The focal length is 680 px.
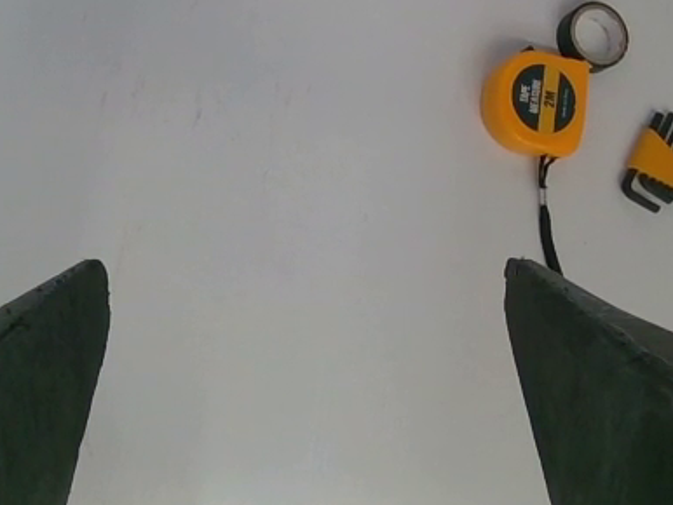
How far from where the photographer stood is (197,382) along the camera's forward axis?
0.346 m

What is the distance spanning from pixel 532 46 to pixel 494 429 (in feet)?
0.738

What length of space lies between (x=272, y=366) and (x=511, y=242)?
0.152 meters

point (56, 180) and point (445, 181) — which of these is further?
point (445, 181)

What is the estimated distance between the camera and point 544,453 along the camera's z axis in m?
0.130

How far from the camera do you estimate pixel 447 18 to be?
1.287 ft

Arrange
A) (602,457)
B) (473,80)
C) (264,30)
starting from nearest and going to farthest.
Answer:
(602,457), (264,30), (473,80)

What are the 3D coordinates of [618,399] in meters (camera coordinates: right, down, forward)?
(0.039, 0.020, 0.098)

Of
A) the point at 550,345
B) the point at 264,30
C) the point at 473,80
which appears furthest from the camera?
the point at 473,80

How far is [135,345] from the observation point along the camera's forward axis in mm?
340

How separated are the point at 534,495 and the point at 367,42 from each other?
0.880ft

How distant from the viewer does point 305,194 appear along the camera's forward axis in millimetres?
365

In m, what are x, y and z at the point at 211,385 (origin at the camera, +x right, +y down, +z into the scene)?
(-0.063, 0.067, 0.347)

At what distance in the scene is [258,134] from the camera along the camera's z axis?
1.184 feet

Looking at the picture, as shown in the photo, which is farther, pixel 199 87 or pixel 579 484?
pixel 199 87

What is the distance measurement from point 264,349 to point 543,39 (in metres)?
0.249

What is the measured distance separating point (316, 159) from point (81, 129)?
124mm

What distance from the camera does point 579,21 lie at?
0.410m

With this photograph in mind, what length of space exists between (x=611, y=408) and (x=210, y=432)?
0.275 metres

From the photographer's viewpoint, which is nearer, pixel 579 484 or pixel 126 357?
pixel 579 484

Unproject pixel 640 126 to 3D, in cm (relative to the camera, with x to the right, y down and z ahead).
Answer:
(18.8, -7.9, 42.0)

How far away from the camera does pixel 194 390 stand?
1.133 feet

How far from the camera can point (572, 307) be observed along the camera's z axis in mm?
114
